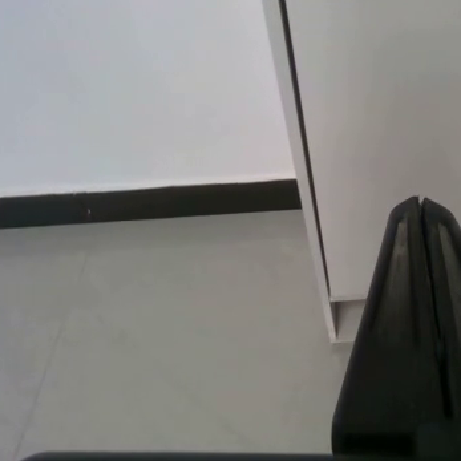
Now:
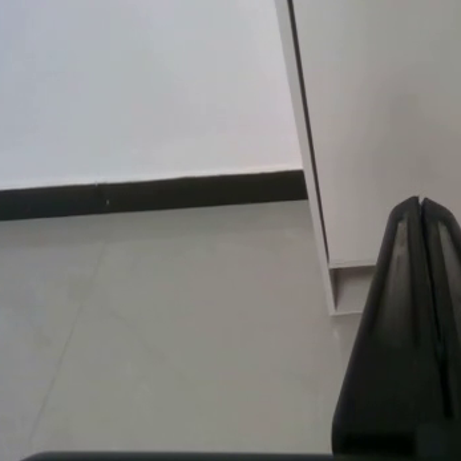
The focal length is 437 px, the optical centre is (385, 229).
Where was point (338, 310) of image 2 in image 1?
[339, 338]
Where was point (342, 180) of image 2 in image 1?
[343, 218]
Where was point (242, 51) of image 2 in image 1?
[231, 52]
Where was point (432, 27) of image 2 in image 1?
[456, 54]
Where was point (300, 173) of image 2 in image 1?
[294, 182]
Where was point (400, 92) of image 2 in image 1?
[414, 126]
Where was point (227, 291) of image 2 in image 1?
[219, 313]
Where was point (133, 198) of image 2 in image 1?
[116, 208]
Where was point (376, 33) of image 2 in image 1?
[386, 61]
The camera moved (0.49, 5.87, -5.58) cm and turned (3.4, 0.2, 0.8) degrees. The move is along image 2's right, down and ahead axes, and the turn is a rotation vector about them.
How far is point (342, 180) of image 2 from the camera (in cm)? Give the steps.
Same point in image 1: (343, 218)
Lens distortion: small
Corrected for the turn = (343, 218) rotated by (-3.4, -0.2, -0.8) degrees = (341, 245)
Shift in y = 245 - 180 = 65 px
Pixels from centre = 245 - 229 = 16 px
Depth = (focal length * move down - pixels from centre * move ahead) / shift = (437 * 5.87 - 16 * (-5.58)) / 65 = (2565.19 - (-89.28)) / 65 = 2654.47 / 65 = 40.8 cm
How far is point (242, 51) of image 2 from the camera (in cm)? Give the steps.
Same point in image 1: (231, 52)
Lens distortion: small
Corrected for the turn = (231, 52) rotated by (-3.4, -0.2, -0.8) degrees = (230, 83)
Shift in y = 83 - 51 = 32 px
Pixels from centre = 83 - 229 = -146 px
Depth = (focal length * move down - pixels from centre * move ahead) / shift = (437 * 5.87 - (-146) * (-5.58)) / 32 = (2565.19 - 814.68) / 32 = 1750.51 / 32 = 54.7 cm
